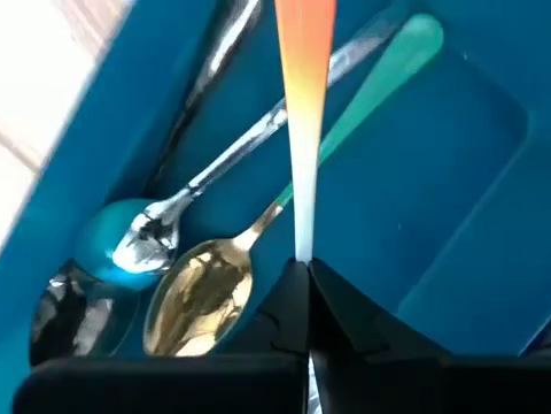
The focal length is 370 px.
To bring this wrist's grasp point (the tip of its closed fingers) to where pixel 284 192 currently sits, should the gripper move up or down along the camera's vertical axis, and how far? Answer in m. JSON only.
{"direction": "up", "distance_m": 0.027}

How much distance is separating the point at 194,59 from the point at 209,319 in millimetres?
117

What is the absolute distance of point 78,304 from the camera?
0.520 ft

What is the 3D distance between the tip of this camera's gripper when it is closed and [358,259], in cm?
9.9

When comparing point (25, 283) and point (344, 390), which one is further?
point (25, 283)

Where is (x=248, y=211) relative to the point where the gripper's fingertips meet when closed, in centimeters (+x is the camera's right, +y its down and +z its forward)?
(-2.3, -1.8, 7.7)

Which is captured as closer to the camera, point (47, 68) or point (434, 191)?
point (47, 68)

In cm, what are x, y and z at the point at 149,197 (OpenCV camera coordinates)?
(-6.0, -0.5, 17.7)

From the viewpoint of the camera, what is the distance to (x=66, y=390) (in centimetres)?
3.5

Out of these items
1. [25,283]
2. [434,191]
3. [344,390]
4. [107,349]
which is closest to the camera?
[344,390]

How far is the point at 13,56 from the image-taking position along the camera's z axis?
0.529 feet

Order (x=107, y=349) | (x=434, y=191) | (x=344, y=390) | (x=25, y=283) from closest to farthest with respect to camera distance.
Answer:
(x=344, y=390) → (x=25, y=283) → (x=107, y=349) → (x=434, y=191)

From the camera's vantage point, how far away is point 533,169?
185 millimetres

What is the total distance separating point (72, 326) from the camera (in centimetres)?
15.7

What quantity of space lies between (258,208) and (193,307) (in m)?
0.056

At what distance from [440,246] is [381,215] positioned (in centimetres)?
4.0

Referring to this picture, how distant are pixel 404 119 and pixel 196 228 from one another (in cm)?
11.7

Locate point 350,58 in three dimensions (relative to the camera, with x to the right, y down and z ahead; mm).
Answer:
(35, -69, 173)

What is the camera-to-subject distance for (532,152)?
0.187 metres

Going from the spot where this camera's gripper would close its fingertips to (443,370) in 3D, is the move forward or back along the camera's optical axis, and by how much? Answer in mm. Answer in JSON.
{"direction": "back", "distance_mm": 72}

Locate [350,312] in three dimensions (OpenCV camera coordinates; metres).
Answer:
(0.015, 0.021, 0.073)

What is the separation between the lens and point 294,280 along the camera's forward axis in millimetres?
91

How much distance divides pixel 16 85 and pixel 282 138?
0.400 ft

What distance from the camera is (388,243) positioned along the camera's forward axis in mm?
201

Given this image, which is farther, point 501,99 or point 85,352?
point 501,99

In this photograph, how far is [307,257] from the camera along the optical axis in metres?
0.104

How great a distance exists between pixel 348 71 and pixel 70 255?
0.151 meters
